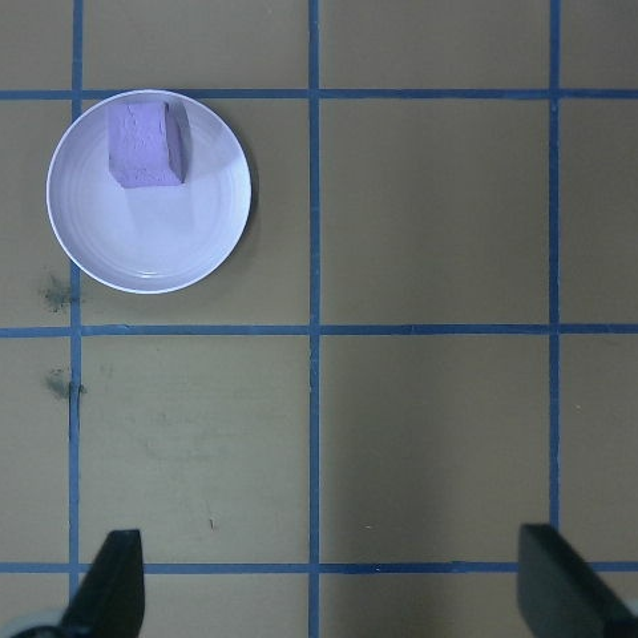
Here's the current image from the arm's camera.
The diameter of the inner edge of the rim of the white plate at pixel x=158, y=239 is 187 mm.
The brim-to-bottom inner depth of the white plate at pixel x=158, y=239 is 20 mm.
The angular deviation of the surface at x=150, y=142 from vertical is 89°.
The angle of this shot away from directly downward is 3°.
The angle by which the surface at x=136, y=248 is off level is 2°.
